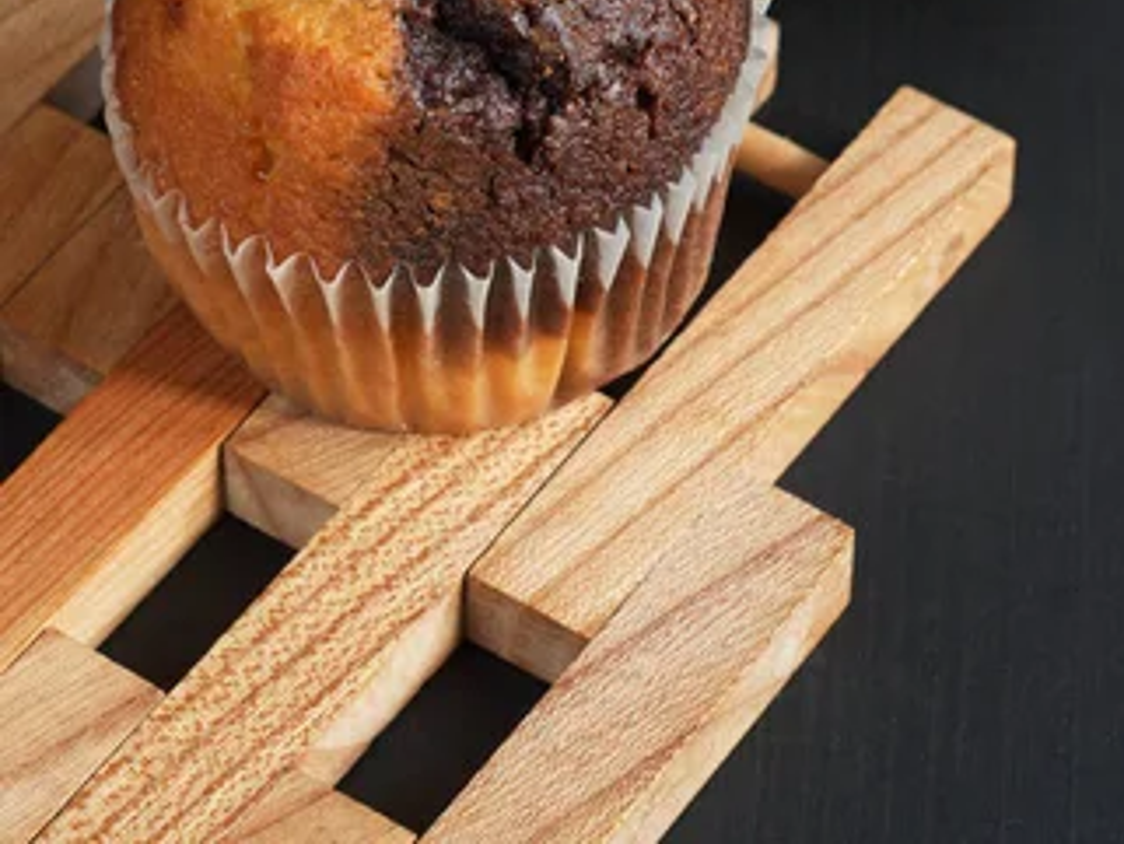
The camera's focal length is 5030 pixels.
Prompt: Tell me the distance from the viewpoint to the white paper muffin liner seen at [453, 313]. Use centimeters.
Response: 53.7

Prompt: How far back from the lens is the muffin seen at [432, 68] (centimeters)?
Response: 52.4

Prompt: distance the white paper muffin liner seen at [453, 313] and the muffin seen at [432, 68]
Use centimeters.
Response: 3.0

